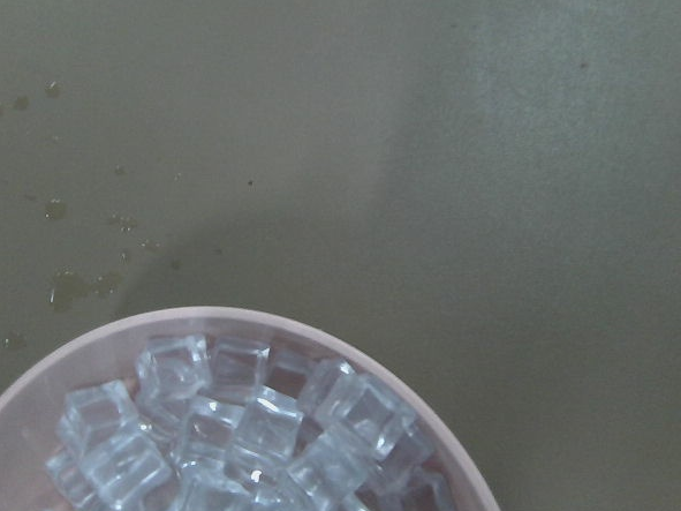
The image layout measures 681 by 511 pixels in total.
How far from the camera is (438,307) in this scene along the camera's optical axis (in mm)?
258

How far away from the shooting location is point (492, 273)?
25.6cm

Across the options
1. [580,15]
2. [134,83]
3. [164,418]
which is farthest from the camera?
[134,83]

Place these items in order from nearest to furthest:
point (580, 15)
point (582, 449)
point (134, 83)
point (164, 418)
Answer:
point (164, 418) → point (582, 449) → point (580, 15) → point (134, 83)

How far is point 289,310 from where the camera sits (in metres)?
0.269

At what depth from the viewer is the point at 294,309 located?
0.268m

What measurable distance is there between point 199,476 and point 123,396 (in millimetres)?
44

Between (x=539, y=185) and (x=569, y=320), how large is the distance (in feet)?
0.214

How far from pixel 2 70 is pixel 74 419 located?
222 mm

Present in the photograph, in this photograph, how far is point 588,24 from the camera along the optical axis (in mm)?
262

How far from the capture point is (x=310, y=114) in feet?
0.913

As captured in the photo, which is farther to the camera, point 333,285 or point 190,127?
point 190,127

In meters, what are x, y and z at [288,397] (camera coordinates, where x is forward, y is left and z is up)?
(0.207, 0.020, -0.055)

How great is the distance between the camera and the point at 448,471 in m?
0.186

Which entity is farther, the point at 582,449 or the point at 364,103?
the point at 364,103

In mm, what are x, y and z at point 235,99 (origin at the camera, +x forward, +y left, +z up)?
(285, 57, 84)

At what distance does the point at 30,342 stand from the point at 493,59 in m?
0.286

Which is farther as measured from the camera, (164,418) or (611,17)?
(611,17)

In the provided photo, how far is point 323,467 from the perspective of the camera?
0.650ft

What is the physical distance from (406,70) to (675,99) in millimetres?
128

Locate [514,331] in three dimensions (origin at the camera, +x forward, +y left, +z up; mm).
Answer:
(252, -82, -36)

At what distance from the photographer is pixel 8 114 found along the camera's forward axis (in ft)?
0.999

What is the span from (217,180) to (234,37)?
8.0 cm
